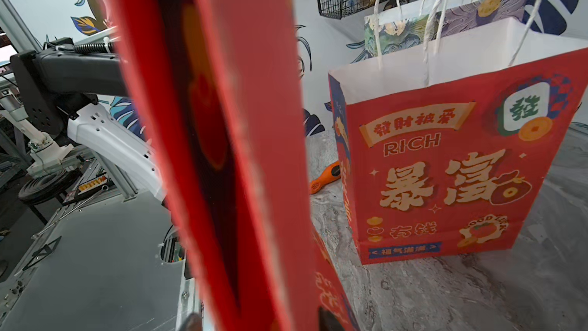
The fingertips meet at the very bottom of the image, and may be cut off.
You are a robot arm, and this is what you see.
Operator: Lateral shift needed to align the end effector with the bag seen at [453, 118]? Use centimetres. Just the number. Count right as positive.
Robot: +19.5
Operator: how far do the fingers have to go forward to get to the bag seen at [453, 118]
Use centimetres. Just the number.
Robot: 20.2
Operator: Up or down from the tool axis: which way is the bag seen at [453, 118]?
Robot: up
